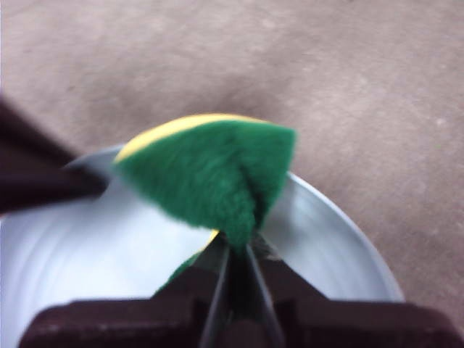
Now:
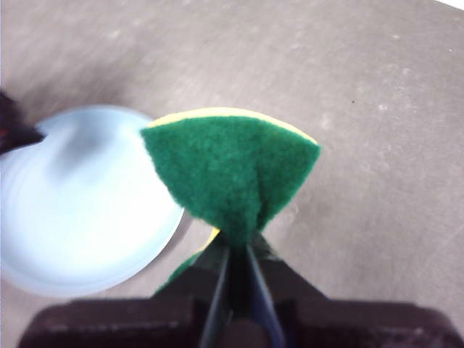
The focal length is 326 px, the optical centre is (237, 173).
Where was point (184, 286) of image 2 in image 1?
on the gripper
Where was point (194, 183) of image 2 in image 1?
moved
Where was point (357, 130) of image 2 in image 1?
out of view
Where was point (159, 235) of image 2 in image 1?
hidden
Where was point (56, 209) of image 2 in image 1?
[139, 217]
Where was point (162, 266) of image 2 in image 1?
hidden
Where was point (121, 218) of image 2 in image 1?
hidden
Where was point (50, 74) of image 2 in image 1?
[149, 35]
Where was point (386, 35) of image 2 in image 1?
out of view
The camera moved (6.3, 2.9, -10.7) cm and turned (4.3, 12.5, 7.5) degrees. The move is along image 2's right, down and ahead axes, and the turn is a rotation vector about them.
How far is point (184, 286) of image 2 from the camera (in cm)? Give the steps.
Match in image 1: it moves with the camera, so can't triangulate
Depth ~ 8.4 cm
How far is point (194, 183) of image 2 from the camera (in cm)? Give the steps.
Match in image 1: it moved, so can't triangulate
Depth ~ 10.5 cm
